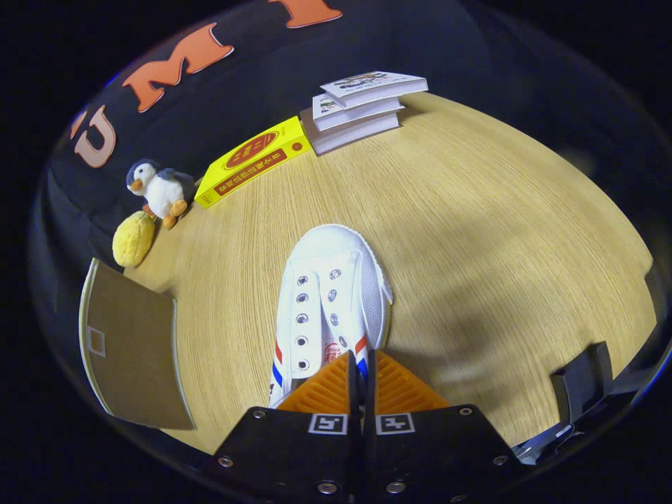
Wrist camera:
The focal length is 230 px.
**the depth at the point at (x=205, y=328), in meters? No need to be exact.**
0.24 meters

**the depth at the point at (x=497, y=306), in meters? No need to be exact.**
0.14 meters

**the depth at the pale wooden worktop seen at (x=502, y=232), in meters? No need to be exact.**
0.17 meters

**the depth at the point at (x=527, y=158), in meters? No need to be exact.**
0.20 meters

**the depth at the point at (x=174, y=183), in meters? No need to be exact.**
0.43 meters

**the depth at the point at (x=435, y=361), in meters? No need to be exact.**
0.14 meters

